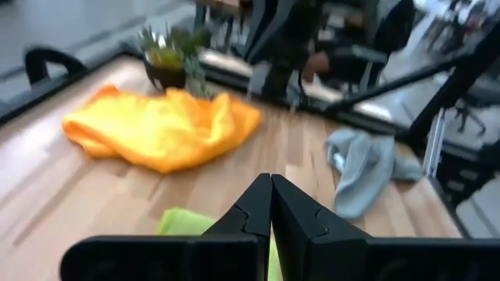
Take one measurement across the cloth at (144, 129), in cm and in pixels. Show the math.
Physical size ≈ 28.7 cm
Edge pixels: (62, 126), (250, 133)
Apparent size = √((250 - 62)² + (133 - 126)²) = 188 px
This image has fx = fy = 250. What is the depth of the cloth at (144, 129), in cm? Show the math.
Depth = focal length · physical size / apparent size = 250 · 28.7 / 188 = 38.2 cm
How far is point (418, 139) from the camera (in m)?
0.597
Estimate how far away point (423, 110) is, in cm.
57.3
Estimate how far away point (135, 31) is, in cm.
293.0
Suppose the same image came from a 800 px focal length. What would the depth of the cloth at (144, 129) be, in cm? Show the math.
Depth = focal length · physical size / apparent size = 800 · 28.7 / 188 = 122.1 cm
